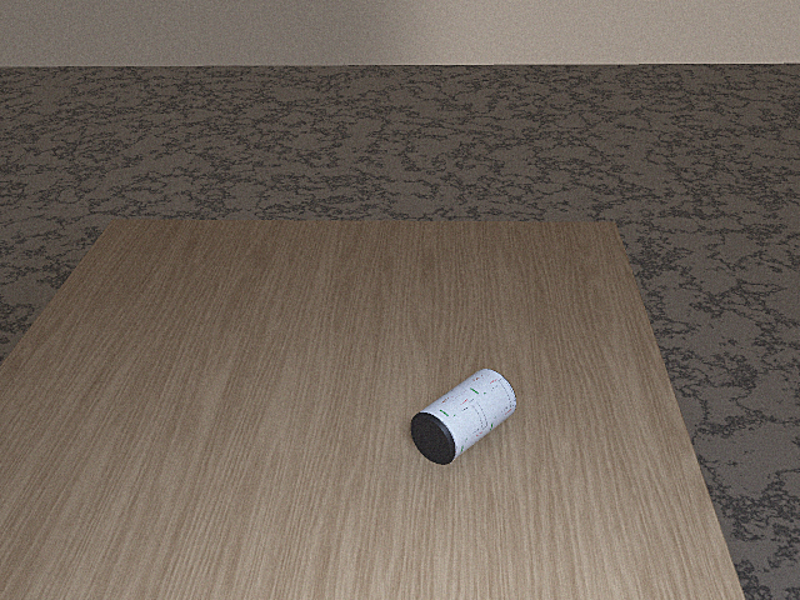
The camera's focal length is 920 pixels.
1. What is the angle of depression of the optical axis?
30°
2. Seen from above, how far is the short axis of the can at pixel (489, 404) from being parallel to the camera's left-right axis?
43°
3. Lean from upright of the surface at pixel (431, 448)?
0°
